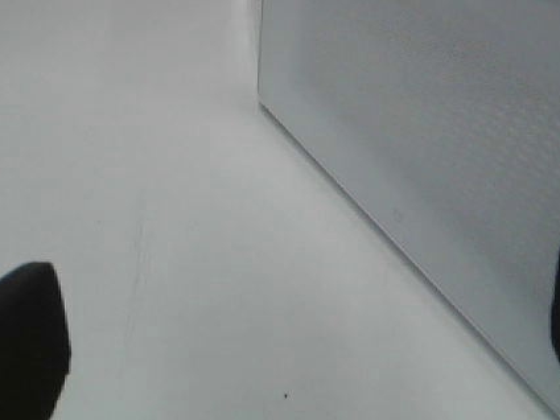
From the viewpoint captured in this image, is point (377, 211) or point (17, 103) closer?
point (377, 211)

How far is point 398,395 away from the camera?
1.353 feet

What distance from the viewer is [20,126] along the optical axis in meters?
0.540

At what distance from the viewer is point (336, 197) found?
51.0 cm

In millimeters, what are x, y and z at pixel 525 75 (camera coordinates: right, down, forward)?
(118, -64, 305)

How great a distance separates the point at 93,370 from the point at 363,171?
0.218 metres

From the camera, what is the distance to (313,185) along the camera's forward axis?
0.516 meters

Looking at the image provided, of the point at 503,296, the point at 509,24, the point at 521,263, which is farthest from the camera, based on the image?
the point at 503,296

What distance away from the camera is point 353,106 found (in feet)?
1.441

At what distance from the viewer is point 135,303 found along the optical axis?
444mm

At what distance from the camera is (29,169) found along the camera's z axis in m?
0.511

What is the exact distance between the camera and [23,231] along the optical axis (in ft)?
1.556

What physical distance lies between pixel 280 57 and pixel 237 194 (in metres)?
0.111

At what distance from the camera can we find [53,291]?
0.122m

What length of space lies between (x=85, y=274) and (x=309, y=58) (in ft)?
0.701

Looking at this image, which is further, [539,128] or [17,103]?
[17,103]

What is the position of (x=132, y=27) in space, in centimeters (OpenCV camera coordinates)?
(-14.5, -18.0, 63.5)

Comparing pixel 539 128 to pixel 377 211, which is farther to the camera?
pixel 377 211

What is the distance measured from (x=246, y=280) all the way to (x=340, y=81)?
0.151 m

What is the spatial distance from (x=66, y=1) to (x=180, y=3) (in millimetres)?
112

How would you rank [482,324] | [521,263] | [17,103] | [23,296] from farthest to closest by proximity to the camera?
[17,103] → [482,324] → [521,263] → [23,296]

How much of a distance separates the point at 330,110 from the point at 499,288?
0.551ft

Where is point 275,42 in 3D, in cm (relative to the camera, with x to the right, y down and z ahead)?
(-0.4, -12.8, 49.1)
